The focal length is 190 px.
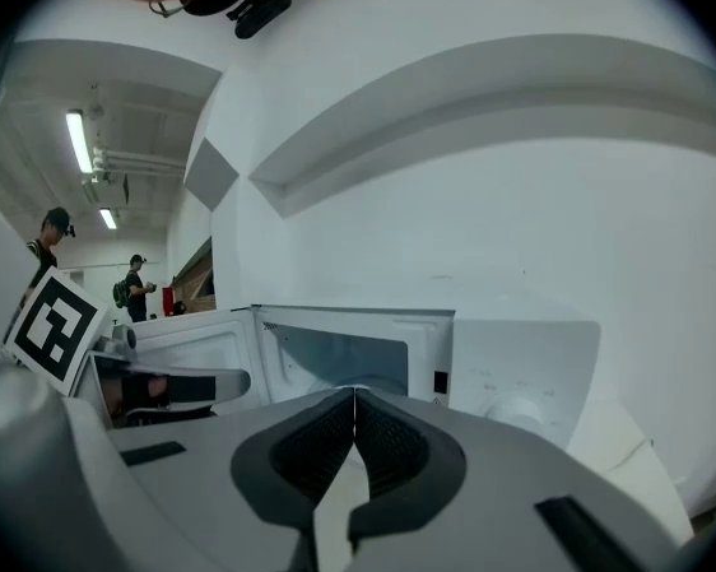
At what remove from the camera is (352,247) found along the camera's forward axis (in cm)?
55.0

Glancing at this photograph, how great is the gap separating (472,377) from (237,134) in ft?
3.187

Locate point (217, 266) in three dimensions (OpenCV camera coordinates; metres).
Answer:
(-0.647, -0.091, 0.774)

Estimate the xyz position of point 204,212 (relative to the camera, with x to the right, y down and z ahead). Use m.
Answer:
(-1.121, -0.546, 1.152)

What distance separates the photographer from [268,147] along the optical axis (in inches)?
20.70

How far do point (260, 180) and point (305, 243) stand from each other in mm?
325

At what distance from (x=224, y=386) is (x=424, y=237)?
44.3cm

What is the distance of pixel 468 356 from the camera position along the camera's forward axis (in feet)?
0.354

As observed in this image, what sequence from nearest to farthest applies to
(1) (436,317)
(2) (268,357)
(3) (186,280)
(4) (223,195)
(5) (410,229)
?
(1) (436,317)
(2) (268,357)
(5) (410,229)
(4) (223,195)
(3) (186,280)

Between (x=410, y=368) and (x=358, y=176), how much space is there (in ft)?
1.767

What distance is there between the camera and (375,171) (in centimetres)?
49.0

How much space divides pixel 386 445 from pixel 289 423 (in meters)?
0.045

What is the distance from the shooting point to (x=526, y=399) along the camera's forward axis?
84 millimetres

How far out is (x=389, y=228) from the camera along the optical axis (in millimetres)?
479

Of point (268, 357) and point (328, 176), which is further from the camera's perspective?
point (328, 176)

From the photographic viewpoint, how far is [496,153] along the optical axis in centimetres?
31.5

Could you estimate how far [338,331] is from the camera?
21.4 cm

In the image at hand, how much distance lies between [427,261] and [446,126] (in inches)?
13.53

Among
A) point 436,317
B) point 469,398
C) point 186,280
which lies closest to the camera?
point 469,398

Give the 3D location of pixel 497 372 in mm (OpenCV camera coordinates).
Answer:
(86, 53, 97)

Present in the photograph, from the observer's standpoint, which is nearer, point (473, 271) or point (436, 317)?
point (436, 317)

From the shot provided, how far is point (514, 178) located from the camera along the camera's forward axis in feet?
0.993

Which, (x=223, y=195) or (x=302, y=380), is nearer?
(x=302, y=380)
